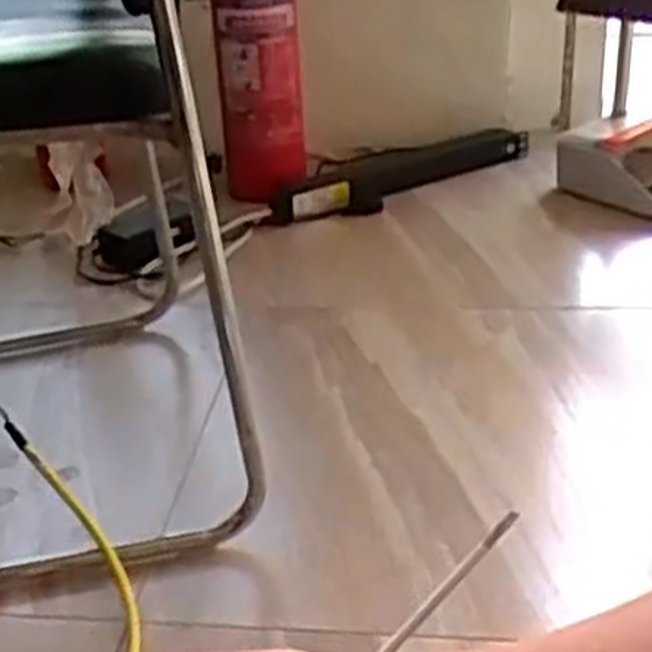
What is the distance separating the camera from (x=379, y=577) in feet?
3.132

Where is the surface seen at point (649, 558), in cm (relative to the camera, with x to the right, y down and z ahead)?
(28.4, 20.4, 96.9)

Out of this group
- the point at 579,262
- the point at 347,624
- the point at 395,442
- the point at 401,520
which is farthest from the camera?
the point at 579,262

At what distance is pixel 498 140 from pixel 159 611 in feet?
3.824

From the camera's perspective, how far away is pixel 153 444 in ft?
3.838

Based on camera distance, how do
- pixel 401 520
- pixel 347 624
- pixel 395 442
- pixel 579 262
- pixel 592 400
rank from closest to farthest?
1. pixel 347 624
2. pixel 401 520
3. pixel 395 442
4. pixel 592 400
5. pixel 579 262

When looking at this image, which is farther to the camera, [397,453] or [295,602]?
[397,453]

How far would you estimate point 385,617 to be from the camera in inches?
35.67

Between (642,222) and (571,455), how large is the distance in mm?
588

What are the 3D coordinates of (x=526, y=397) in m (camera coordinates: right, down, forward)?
(0.215, 0.077, 1.192)

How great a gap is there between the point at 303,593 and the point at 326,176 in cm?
96.8

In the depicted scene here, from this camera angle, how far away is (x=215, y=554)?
3.235ft

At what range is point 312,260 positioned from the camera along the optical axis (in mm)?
1541

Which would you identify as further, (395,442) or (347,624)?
(395,442)

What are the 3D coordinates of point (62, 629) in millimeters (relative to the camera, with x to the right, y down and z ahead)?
(-225, 258, 928)

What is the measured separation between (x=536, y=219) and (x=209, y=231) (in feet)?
2.894

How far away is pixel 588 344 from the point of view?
4.411ft

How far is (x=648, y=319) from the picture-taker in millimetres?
1397

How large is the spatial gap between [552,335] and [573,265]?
8.64 inches

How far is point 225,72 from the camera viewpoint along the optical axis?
1.631m

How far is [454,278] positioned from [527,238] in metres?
0.184

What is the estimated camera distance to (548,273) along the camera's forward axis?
147.8cm

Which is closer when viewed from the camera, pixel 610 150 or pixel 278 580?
pixel 278 580
